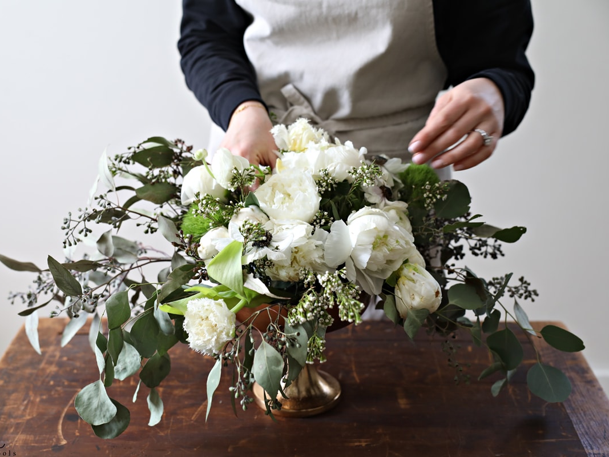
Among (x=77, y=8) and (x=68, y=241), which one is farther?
(x=77, y=8)

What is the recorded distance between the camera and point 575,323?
1702 millimetres

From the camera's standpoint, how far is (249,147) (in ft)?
2.48

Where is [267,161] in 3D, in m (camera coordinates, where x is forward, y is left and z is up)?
(0.76, 0.05, 0.09)

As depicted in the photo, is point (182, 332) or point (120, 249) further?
point (120, 249)

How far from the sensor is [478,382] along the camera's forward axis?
0.85 metres

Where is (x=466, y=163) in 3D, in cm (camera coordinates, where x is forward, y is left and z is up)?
(76, -22, 9)

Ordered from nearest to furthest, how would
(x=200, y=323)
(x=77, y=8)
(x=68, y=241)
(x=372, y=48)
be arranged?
(x=200, y=323)
(x=68, y=241)
(x=372, y=48)
(x=77, y=8)

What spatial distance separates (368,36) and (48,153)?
1.03m

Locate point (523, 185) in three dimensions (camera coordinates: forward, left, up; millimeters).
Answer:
(1560, -608, 118)

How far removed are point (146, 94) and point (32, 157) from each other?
1.22 feet

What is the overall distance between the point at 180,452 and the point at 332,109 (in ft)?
1.94

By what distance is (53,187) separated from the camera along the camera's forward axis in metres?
1.57

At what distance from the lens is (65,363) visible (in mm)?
910

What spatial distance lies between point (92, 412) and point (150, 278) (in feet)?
3.55

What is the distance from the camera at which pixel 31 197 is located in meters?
1.58

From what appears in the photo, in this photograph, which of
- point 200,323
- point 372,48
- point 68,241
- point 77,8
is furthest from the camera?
point 77,8

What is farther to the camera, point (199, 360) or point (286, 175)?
point (199, 360)

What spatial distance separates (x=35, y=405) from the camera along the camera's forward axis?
0.81m

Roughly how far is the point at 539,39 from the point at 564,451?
3.51 feet

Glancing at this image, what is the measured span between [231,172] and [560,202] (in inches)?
48.9

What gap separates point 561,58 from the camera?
144 centimetres

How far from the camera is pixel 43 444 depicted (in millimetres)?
733
